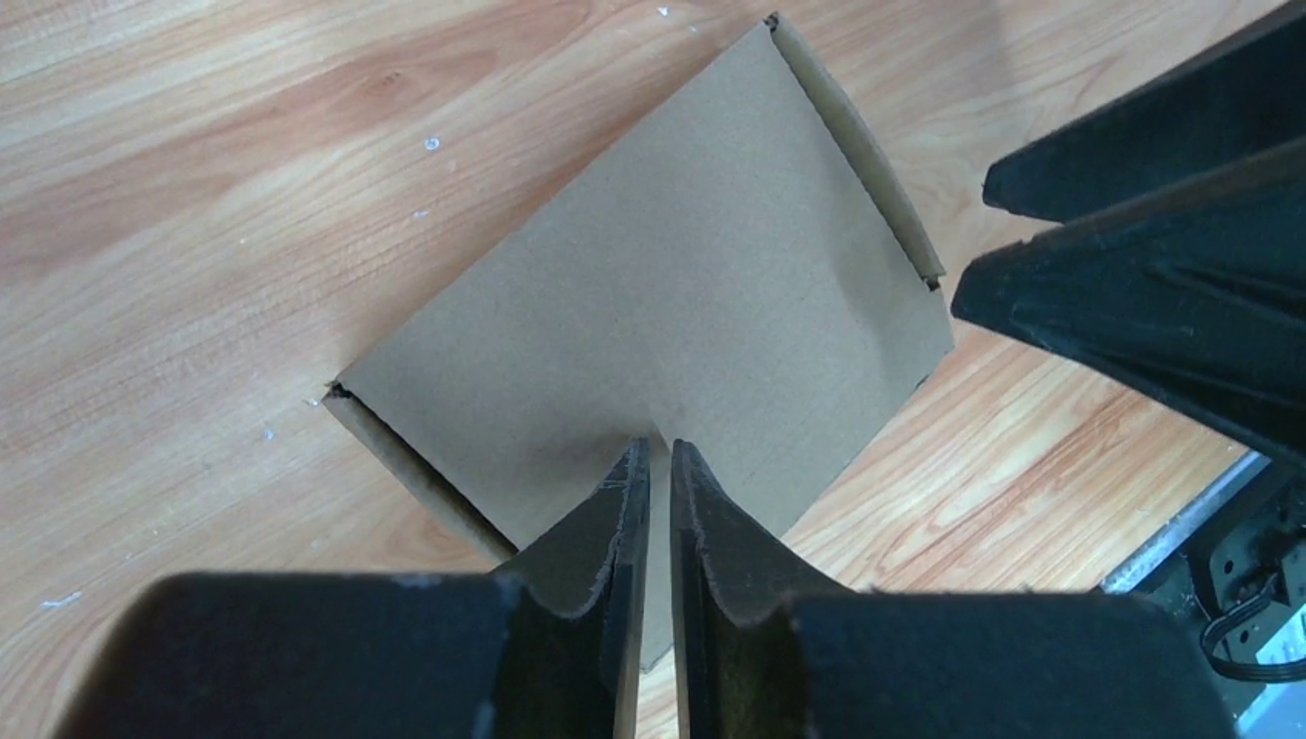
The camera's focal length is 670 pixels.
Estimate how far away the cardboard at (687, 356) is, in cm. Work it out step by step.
Actual span ≈ 13.3 cm
Endpoints: (473, 538), (896, 180)
Apparent span = sqrt((896 - 473)^2 + (538 - 180)^2) = 554 px
Depth = focal length * actual span / apparent span = 670 * 13.3 / 554 = 16.1 cm
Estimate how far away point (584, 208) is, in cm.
14.2
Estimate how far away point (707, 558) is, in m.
0.085
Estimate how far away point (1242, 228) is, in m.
0.109
